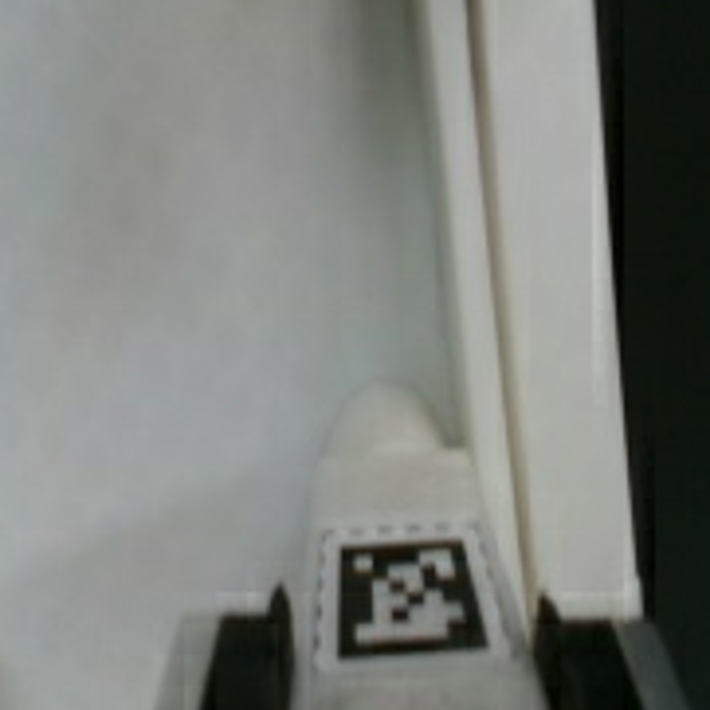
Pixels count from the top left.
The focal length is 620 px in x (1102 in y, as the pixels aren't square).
Prompt: Please report the distance between the lens and the spot at (139, 264). (in cm) Leave out the unit.
Response: 14.4

Prompt: Estimate the real-world distance between the spot at (684, 657) and the spot at (327, 147). (in cm) Leave out the unit.
Response: 11.8

Prompt: How far apart are the spot at (594, 370) and the spot at (609, 5) in real space, point to point? (in cm) Leave out the unit.
Response: 5.0

Prompt: How far apart, point to point, are the spot at (704, 347) and the spot at (92, 154)? (in cm) Leave out the unit.
Response: 14.6

Prompt: Where along the depth axis is the spot at (684, 657), counting from the camera? (in cm) Leave out the unit.
Response: 16.0

Prompt: How far into the scene is the spot at (704, 347), counting from the camera? (in cm) Leave out the unit.
Response: 14.9

Prompt: How far does the camera sit from the spot at (327, 147)? (in cm) Leave out the unit.
Response: 14.0

